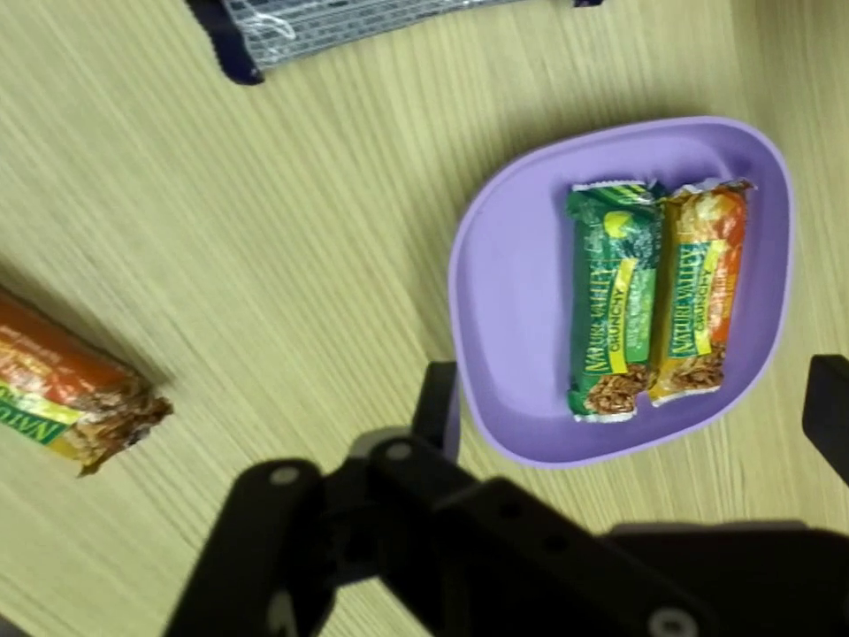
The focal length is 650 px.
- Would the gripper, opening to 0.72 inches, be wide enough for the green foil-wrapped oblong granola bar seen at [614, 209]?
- No
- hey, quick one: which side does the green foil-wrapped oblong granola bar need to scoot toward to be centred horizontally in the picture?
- Left
